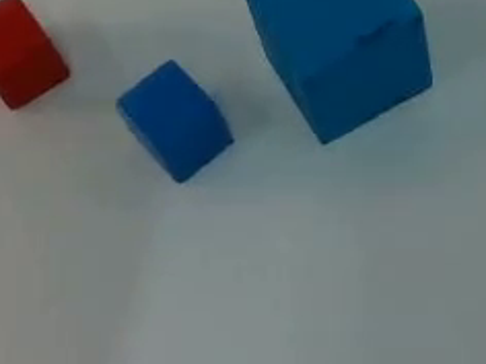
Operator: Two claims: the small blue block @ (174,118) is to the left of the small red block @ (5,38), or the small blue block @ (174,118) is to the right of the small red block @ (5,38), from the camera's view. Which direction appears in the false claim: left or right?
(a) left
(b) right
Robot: (a)
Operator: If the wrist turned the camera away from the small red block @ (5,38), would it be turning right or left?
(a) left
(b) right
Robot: (b)
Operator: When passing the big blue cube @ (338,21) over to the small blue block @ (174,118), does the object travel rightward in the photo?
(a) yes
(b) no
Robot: (b)
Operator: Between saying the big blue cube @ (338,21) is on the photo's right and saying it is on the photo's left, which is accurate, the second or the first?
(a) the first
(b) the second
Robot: (a)
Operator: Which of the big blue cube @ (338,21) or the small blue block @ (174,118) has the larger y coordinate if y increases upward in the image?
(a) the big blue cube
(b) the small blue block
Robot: (a)
